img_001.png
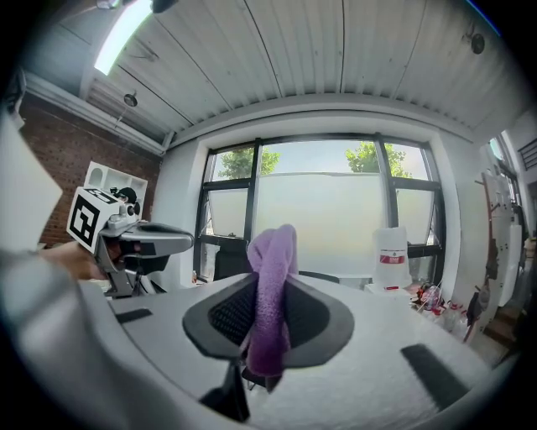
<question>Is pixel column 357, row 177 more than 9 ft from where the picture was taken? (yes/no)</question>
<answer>no</answer>
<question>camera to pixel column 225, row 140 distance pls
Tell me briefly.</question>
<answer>That's 6.1 ft.</answer>
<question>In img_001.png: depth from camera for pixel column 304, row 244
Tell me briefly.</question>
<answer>Roughly 4.8 ft from the viewpoint.</answer>
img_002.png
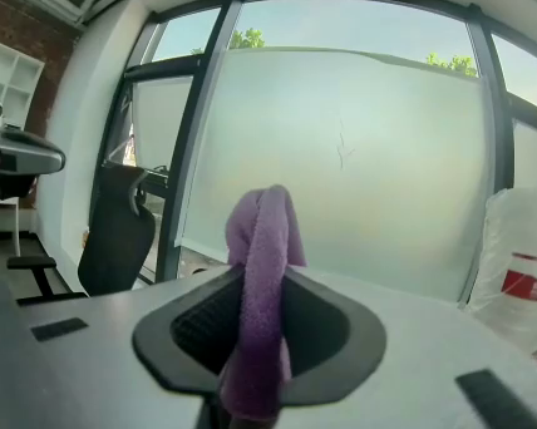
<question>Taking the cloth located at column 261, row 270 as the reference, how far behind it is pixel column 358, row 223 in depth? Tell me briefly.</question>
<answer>I'd say 2.6 ft.</answer>
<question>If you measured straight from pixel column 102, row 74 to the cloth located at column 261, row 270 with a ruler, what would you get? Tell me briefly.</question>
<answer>Roughly 6.6 ft in a straight line.</answer>
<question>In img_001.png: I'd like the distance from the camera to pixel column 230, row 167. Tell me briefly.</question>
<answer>Roughly 6.7 ft.</answer>
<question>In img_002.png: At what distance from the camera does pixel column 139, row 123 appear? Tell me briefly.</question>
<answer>Roughly 4.2 ft from the viewpoint.</answer>
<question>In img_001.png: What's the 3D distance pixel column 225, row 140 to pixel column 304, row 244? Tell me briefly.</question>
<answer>~6.5 ft</answer>
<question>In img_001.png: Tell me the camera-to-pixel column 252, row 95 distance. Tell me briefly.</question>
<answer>Looks like 4.4 ft.</answer>
